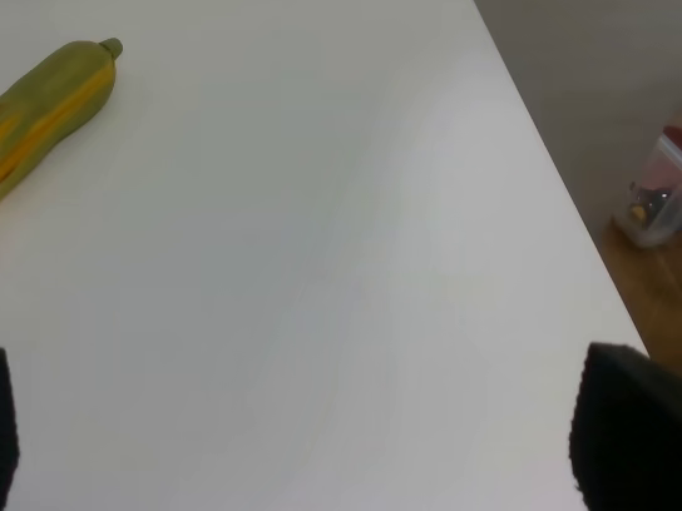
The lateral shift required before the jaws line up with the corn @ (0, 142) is 18.0cm to the left.
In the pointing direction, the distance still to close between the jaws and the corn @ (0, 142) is 36.7cm.
